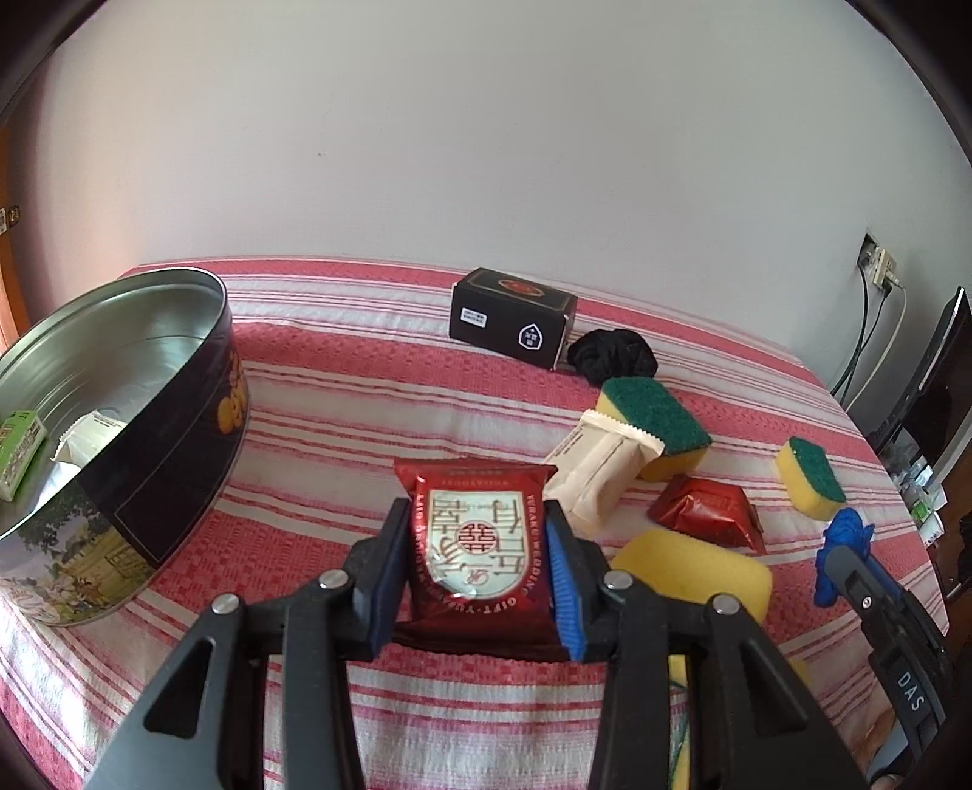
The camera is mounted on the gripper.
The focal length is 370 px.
Prompt: Along the image's horizontal, which way should someone push the red snack packet at <477, 541> to move it toward the yellow sponge, right or left?
Response: Right.

Prompt: After a horizontal mirror of the image, is the red snack packet at <477, 541> found to the right or left of the yellow sponge?
Response: Right.

